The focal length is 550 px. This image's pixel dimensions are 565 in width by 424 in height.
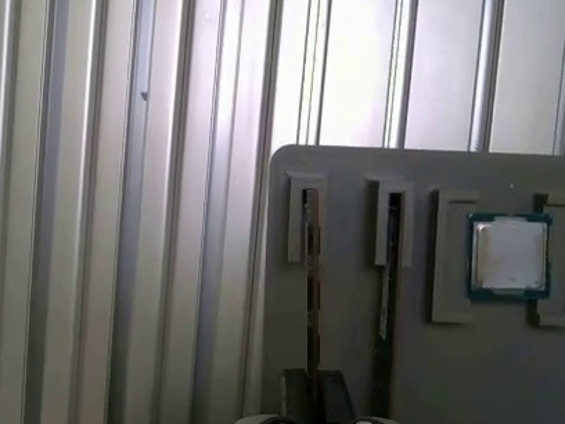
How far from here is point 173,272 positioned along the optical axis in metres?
0.250

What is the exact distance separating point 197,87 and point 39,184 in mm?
85

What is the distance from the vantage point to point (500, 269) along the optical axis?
0.233 m

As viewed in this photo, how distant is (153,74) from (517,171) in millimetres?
167

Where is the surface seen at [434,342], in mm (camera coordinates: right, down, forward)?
(68, 59, 245)

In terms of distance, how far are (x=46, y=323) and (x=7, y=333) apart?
19 millimetres

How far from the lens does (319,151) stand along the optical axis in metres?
0.241

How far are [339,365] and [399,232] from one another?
68mm

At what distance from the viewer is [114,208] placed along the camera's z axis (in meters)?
0.249

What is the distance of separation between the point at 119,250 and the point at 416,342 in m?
0.141

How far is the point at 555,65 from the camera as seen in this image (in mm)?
246

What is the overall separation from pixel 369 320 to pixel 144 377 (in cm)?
10.7

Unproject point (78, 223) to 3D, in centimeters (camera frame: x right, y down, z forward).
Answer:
(-9.4, 0.5, 24.9)

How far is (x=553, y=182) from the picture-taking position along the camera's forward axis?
0.794 ft

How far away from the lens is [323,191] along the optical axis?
0.767 ft

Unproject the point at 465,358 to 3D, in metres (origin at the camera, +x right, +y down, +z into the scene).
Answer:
(0.082, 0.066, 0.246)

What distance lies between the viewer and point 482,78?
247mm

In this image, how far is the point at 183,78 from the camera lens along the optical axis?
0.247m
